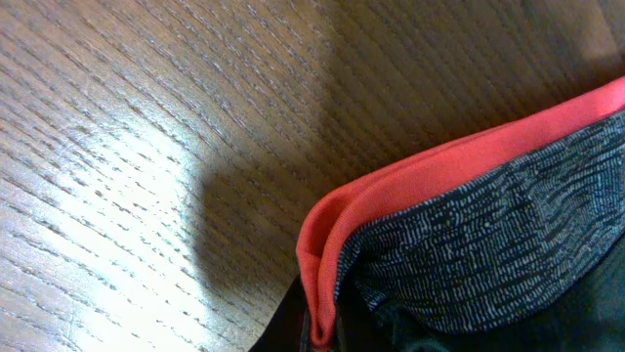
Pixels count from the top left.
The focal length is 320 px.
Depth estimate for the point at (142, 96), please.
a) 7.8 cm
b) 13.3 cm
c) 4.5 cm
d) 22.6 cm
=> a
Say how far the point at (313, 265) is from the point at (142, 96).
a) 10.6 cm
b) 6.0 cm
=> b
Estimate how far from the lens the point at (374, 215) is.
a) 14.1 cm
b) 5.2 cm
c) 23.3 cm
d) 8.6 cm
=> d
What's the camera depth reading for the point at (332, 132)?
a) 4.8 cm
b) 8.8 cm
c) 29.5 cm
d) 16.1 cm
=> b
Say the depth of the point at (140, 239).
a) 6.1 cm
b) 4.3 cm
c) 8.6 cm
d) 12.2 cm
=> c
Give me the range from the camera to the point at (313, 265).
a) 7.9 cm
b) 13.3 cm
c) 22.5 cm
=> a
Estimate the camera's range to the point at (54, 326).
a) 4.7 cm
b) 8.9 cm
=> b
